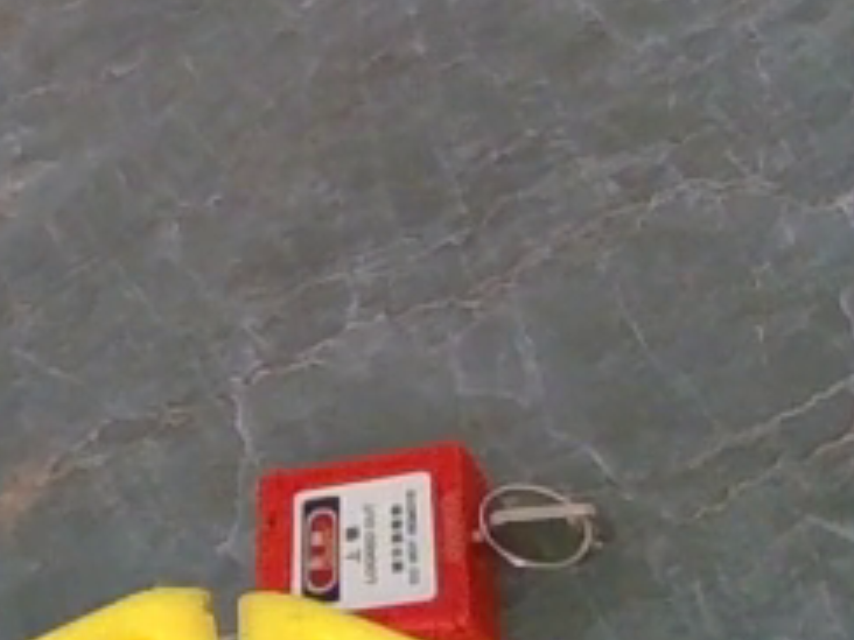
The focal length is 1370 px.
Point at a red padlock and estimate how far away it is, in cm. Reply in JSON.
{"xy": [372, 536], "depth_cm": 27.2}
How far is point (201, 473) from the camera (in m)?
0.322
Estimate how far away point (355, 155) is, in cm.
36.5
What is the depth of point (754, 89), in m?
0.326
